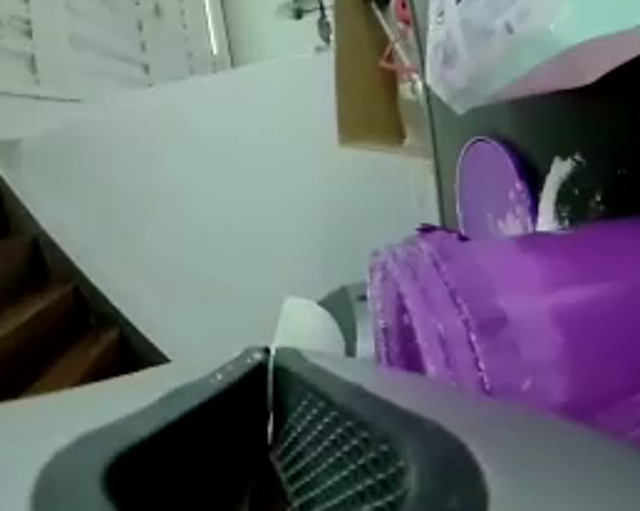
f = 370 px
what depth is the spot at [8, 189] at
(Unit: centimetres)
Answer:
approx. 128.0cm
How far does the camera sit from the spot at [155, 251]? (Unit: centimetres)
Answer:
approx. 147.9cm
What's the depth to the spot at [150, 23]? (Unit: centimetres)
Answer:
approx. 310.0cm
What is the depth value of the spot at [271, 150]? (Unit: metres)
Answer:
approx. 1.470m
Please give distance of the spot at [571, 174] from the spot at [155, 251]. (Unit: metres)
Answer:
approx. 1.505m
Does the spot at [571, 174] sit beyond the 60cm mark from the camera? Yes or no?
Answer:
no
